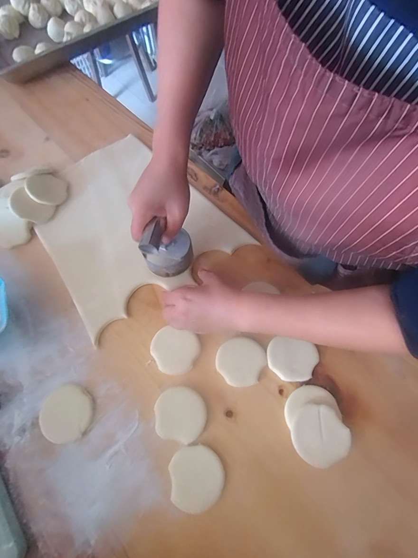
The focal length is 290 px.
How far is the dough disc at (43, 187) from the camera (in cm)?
52.1
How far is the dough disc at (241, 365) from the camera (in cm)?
42.0
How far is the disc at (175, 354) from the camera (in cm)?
42.9
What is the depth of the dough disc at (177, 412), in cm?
39.4
